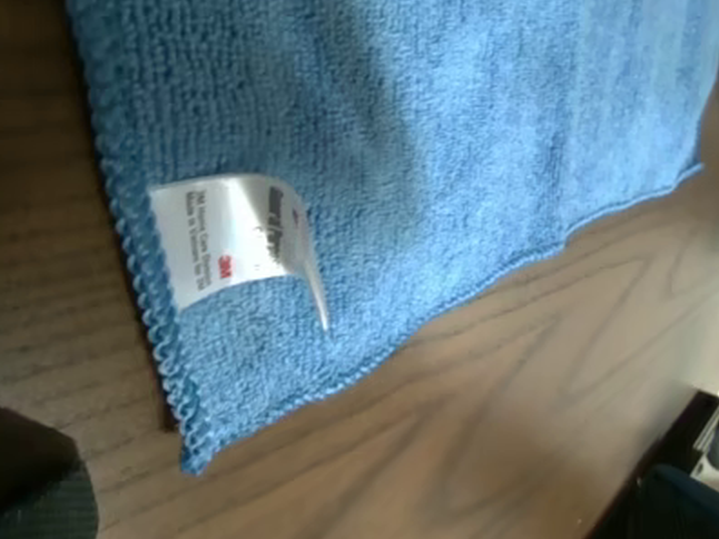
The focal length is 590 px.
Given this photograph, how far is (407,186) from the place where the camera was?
0.138 m

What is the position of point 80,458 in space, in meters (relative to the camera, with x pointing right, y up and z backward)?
(-0.045, -0.031, -0.095)

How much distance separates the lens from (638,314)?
322mm

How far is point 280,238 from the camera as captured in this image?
11.2cm

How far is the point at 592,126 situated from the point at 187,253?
164mm

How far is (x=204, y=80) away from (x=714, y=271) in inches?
18.52

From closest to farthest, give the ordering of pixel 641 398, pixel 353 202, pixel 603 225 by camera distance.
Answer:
pixel 353 202 → pixel 603 225 → pixel 641 398

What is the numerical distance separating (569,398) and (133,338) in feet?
0.745

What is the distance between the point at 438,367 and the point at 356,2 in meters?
0.104

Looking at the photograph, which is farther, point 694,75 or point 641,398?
point 641,398

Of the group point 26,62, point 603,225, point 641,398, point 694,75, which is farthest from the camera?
point 641,398

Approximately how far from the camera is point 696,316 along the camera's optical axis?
44.6 centimetres

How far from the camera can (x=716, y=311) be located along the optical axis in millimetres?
511

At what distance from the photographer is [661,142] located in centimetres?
27.0

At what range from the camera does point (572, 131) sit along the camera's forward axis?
19.6 cm

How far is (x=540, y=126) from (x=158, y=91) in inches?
4.94

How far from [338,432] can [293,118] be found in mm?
78

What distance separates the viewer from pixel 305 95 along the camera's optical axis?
0.109 metres

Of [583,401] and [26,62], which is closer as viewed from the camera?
[26,62]

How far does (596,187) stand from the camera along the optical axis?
22.5cm

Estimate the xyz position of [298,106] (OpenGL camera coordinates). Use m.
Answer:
(-0.011, 0.030, -0.109)

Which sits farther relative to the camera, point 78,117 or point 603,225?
point 603,225

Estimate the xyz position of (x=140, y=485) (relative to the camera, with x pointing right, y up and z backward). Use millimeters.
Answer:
(-40, -39, -105)
